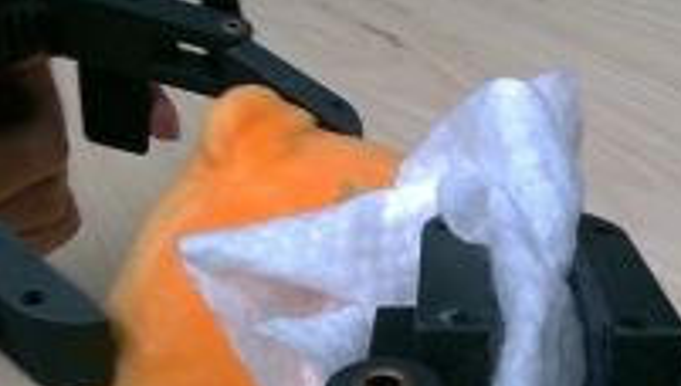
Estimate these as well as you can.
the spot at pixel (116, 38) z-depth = 18.5 centimetres
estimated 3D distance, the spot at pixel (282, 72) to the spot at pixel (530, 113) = 9.8 centimetres
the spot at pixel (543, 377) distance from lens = 7.5 centimetres
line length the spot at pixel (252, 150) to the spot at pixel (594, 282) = 8.0 centimetres
